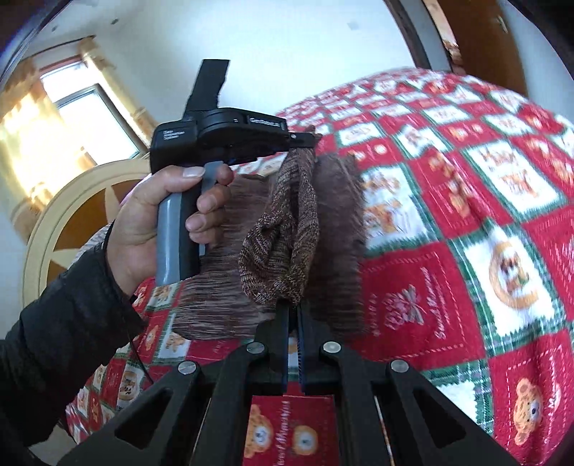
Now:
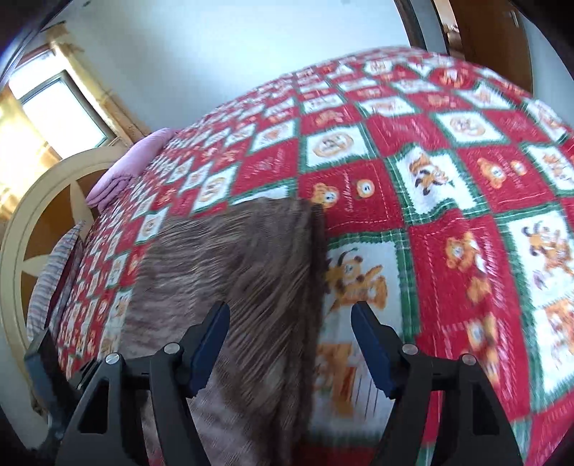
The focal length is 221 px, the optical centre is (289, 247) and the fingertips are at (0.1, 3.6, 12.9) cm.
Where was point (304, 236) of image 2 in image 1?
[348, 167]
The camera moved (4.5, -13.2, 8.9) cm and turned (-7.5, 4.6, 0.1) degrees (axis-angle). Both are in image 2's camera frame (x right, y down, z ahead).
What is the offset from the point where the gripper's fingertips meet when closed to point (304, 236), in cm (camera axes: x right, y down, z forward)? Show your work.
Match in image 1: (348, 167)
Lens distortion: too large to triangulate
Depth ≈ 17.1 cm
Right of the camera = (x − centre x) × depth ÷ focal length = (304 − 289) × 17.1 ÷ 221 = 1.2 cm
Down from the camera = (y − centre y) × depth ÷ focal length = (236 − 247) × 17.1 ÷ 221 = -0.9 cm
From the fingertips = (right, down, depth) − fingertips = (1.2, -0.9, 17.1) − (0.1, 3.6, 12.9) = (1.1, -4.5, 4.2) cm
Is that point where the fingertips would close? no
